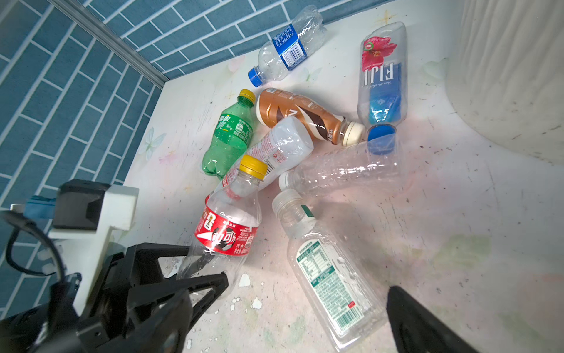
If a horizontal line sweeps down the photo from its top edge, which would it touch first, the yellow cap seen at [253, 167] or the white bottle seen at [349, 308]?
the yellow cap
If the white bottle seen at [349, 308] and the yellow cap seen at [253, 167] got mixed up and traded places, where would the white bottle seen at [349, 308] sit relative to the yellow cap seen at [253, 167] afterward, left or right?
left
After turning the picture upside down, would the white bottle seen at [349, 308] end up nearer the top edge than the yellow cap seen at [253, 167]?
yes
